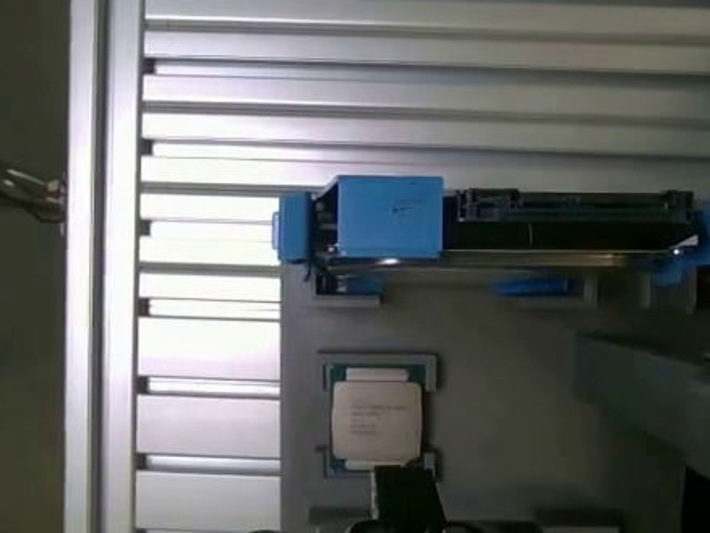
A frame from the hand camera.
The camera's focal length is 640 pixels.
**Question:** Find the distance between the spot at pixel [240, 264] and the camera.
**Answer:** From the lens, the spot at pixel [240, 264] is about 12.5 inches away.

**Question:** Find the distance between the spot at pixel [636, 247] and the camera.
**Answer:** From the lens, the spot at pixel [636, 247] is about 6.4 inches away.

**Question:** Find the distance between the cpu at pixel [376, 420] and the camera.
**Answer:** From the lens, the cpu at pixel [376, 420] is about 11.6 inches away.

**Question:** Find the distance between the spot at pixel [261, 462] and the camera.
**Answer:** From the lens, the spot at pixel [261, 462] is about 12.4 inches away.

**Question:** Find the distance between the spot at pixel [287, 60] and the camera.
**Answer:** From the lens, the spot at pixel [287, 60] is about 12.6 inches away.

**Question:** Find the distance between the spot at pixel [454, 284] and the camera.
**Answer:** From the lens, the spot at pixel [454, 284] is about 12.2 inches away.

